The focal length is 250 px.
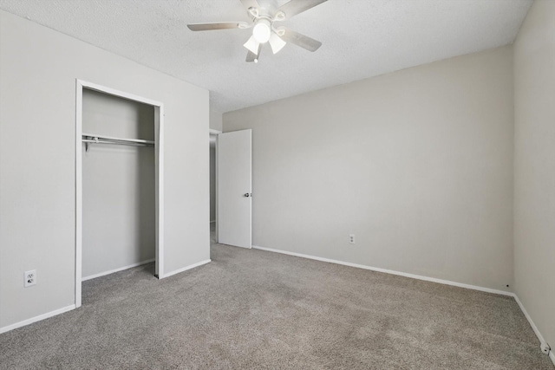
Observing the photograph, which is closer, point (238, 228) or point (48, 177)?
point (48, 177)

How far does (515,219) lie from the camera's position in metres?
2.40

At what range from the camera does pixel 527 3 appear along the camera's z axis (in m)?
1.90

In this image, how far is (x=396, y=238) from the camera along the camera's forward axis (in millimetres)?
3111

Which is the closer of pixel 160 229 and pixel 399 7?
pixel 399 7

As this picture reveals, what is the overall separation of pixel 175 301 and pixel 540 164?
127 inches

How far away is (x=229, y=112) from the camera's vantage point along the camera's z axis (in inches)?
188

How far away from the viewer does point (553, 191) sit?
1.63 metres

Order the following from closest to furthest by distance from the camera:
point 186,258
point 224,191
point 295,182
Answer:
point 186,258 < point 295,182 < point 224,191

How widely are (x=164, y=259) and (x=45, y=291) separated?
1100 millimetres

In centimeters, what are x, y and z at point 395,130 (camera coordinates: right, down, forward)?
(145, -68, 311)

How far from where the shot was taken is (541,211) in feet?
5.92

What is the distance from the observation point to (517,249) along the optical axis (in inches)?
93.3

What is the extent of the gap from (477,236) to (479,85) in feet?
5.20

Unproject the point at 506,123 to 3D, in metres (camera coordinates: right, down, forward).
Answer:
(2.27, -0.61, 2.50)

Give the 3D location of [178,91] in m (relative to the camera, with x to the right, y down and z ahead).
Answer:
(-1.28, -1.20, 3.24)

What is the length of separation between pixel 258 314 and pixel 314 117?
276cm

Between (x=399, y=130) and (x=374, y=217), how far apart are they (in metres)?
1.13

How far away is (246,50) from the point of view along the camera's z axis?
102 inches

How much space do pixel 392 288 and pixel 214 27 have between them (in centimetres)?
298

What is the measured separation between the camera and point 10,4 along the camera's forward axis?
1900 millimetres

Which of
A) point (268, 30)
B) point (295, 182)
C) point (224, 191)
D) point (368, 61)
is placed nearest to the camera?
point (268, 30)

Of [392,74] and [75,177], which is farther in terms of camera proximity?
[392,74]
